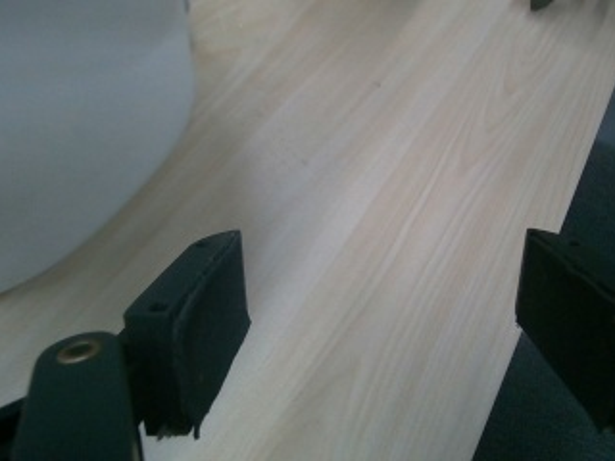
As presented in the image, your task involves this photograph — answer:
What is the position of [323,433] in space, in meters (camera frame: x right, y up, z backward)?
(0.008, -0.094, -0.193)

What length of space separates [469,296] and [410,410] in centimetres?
7.1

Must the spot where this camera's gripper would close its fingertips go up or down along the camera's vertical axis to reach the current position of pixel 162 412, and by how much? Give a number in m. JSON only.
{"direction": "down", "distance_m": 0.023}

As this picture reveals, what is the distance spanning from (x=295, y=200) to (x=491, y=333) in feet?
0.431

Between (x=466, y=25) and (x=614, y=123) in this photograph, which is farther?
(x=614, y=123)

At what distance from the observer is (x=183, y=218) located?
8.97 inches

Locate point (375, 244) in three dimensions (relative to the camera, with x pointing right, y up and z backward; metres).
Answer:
(0.039, -0.008, -0.234)

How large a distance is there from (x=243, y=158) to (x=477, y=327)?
0.163 metres

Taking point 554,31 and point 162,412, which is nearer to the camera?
point 162,412

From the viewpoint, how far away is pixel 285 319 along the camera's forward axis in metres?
0.212

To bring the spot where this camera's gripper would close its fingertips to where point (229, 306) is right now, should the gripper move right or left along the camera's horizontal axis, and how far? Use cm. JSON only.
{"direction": "left", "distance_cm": 3.6}

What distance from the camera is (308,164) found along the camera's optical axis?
250mm

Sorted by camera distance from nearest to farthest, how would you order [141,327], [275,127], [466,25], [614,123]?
[141,327] → [275,127] → [466,25] → [614,123]

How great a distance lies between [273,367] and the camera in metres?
0.203

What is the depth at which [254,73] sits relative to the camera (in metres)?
0.273

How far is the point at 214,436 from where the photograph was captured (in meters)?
0.189

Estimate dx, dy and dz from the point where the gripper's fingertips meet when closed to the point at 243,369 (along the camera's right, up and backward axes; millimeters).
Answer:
(-49, -58, -88)

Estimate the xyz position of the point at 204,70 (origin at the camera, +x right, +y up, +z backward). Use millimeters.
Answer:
(-64, 102, -270)

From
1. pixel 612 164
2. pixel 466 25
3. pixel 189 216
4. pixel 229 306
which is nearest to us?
pixel 229 306

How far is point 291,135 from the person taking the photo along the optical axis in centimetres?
25.7

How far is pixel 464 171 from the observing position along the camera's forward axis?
262 millimetres

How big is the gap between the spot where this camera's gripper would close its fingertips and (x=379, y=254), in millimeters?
122

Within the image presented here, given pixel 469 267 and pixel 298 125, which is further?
pixel 298 125

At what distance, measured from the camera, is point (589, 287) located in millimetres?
72

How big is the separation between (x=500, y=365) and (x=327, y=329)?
0.095 m

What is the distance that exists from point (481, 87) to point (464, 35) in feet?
0.169

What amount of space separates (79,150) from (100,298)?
0.230 ft
